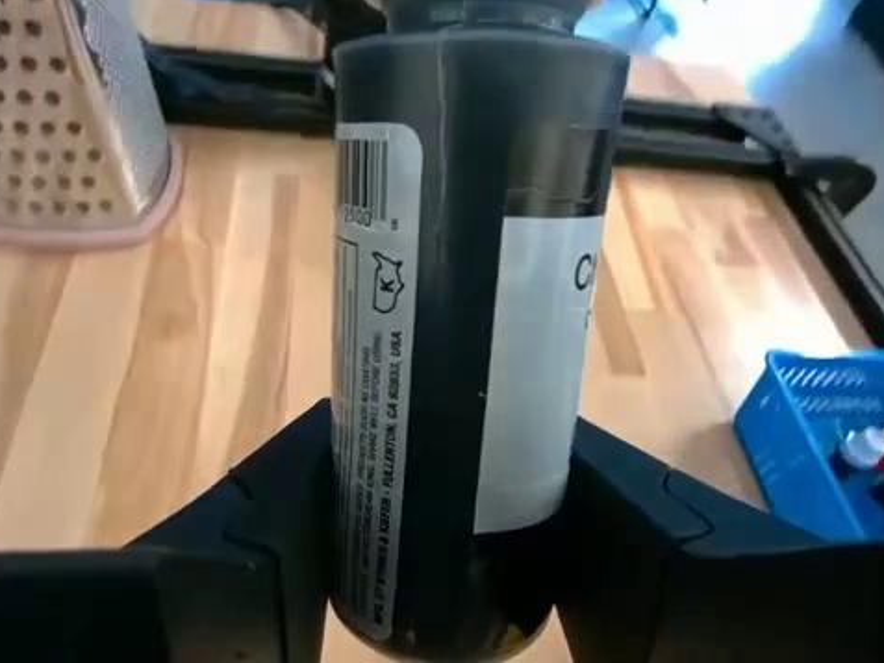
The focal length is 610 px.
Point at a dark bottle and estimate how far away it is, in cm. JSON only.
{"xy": [477, 95], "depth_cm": 5.7}
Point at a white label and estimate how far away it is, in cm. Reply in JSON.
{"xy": [547, 245], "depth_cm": 6.3}
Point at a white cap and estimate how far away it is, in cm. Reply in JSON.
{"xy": [864, 449], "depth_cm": 32.1}
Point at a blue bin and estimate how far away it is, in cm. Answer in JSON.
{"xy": [820, 397], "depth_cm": 34.8}
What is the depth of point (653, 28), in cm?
244.7
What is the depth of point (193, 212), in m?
0.397
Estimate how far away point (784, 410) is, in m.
0.310
